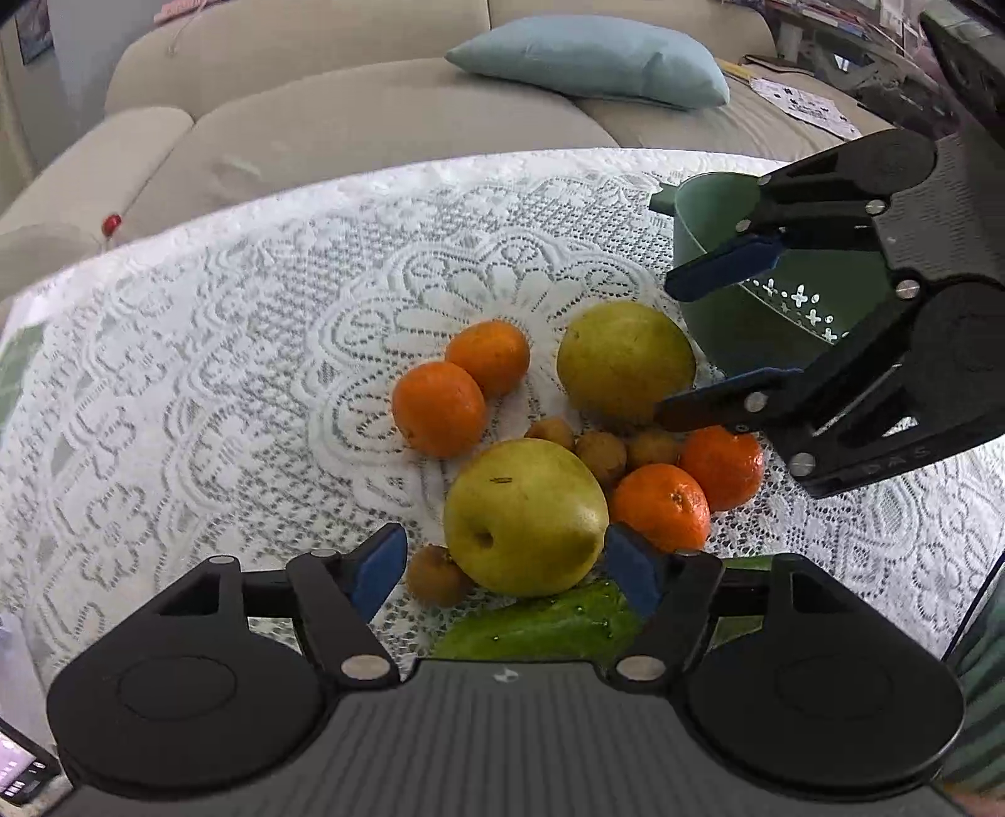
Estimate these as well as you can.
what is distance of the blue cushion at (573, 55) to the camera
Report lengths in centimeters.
55.0 centimeters
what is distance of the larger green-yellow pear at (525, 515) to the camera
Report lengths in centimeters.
15.6 centimeters
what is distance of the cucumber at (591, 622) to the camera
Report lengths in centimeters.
15.3 centimeters
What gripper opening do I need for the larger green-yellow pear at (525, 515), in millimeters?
59 millimeters
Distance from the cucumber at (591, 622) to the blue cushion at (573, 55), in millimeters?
746 millimeters
